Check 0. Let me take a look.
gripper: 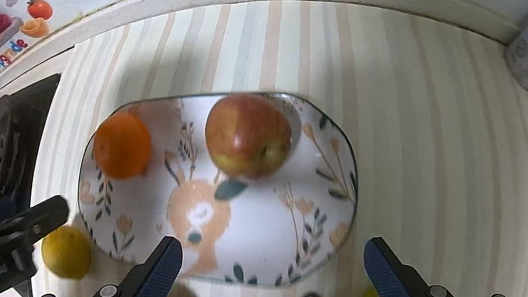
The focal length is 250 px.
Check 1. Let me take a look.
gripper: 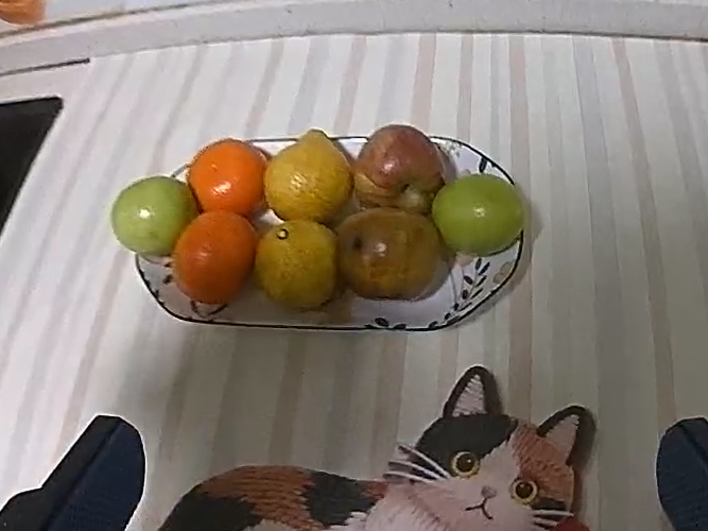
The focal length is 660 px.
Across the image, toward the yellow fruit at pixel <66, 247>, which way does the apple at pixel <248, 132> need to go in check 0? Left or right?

left

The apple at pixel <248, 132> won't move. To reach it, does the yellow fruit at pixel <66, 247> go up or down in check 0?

up

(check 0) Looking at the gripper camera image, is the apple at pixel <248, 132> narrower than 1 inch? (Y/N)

N

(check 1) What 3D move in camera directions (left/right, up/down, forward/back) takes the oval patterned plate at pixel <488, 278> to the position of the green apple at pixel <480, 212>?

left 0.3 inches, up 1.7 inches, back 0.6 inches

